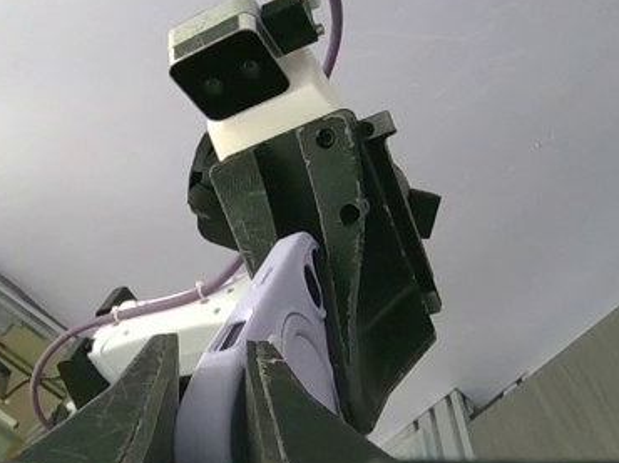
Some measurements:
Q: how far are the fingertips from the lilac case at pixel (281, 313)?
5.1 centimetres in a straight line.
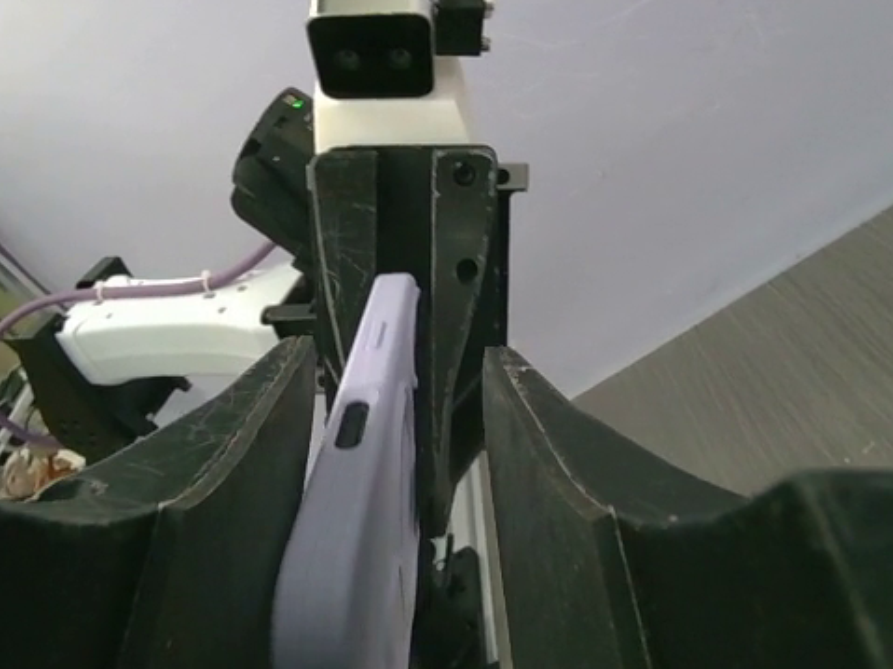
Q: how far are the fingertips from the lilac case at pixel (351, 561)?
4.6 centimetres in a straight line.
